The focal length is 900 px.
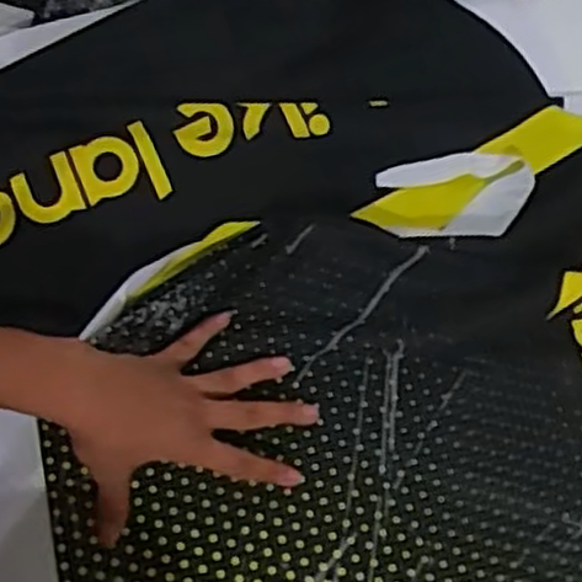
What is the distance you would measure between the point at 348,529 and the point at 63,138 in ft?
1.20

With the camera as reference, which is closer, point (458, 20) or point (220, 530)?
point (220, 530)

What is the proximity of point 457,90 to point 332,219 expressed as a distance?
149mm

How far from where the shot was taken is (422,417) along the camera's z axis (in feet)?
2.18

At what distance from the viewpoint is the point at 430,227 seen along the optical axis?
0.69m

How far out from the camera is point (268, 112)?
0.70 meters

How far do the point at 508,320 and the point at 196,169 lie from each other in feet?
0.86

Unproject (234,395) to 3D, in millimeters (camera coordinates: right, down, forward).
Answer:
(-41, 74, 657)

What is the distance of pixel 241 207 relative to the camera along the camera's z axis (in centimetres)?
68.9

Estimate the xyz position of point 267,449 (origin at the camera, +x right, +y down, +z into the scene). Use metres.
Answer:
(-0.017, 0.111, 0.656)

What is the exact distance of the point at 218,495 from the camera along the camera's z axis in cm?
64.8

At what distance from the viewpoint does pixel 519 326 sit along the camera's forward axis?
0.67 meters

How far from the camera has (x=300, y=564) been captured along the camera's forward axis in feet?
2.11

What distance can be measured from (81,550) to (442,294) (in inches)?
12.24

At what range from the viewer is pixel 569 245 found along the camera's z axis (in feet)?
2.21

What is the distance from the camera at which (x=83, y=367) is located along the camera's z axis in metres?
0.55

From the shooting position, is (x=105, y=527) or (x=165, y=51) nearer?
(x=105, y=527)

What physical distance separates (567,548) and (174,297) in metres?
0.32

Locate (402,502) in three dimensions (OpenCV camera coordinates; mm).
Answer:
(78, 146, 651)

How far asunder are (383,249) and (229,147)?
14.9 centimetres
